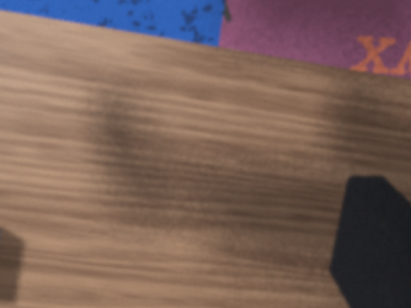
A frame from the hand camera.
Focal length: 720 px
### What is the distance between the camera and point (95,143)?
275 millimetres

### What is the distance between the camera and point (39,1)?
252 millimetres

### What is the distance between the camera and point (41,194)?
277 millimetres

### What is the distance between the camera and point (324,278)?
318 millimetres

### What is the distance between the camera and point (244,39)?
274 millimetres

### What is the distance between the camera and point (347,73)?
288 millimetres

